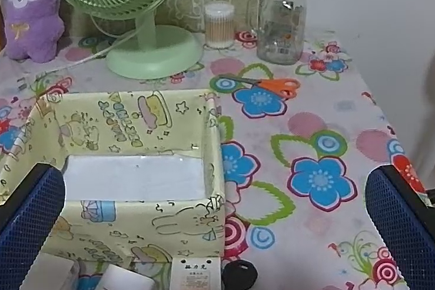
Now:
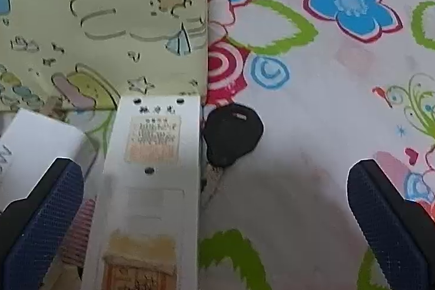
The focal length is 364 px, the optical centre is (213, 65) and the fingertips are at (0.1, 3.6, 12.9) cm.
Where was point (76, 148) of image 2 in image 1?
[149, 289]
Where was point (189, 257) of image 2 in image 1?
out of view
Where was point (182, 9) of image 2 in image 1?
[213, 222]
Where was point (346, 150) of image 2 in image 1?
[307, 284]
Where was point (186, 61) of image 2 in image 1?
[213, 243]
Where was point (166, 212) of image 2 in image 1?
out of view
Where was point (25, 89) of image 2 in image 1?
[111, 252]
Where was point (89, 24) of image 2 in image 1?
[160, 229]
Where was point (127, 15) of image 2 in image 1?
[182, 226]
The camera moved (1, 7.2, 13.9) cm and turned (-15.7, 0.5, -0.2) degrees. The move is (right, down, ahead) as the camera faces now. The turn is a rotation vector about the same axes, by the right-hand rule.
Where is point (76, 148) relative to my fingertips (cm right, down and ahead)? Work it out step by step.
Match in image 1: (149, 289)
Lens distortion: large, but it has little effect on this depth
Without the rotation = (149, 289) rotated by (15.7, -0.5, 0.2) degrees = (153, 169)
Shift in x = 153 − 76 = 77 px
Pixels from centre = 153 − 213 = -60 px
Depth = (focal length × move right − pixels from centre × move ahead) ÷ shift = (364 × 1 − (-60) × 13.9) ÷ 77 = (364 − (-834)) ÷ 77 = 1198 ÷ 77 = 15.6 cm
Right of the camera ≈ -6.3 cm
Down from the camera ≈ 3.8 cm
Offset = (right, down, depth) − fingertips = (-6.3, 3.8, 15.6) − (0.1, 3.6, 12.9) = (-6.4, 0.2, 2.7) cm
Would closing now pinch that exact spot? no
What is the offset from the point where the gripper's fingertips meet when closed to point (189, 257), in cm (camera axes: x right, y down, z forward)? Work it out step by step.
Match in image 1: out of view, so can't triangulate
Estimated depth ≈ 12.2 cm
Right of the camera ≈ -0.9 cm
Down from the camera ≈ 7.2 cm
Offset = (right, down, depth) − fingertips = (-0.9, 7.2, 12.2) − (0.1, 3.6, 12.9) = (-1.0, 3.6, -0.7) cm
Would closing now pinch that exact spot? no
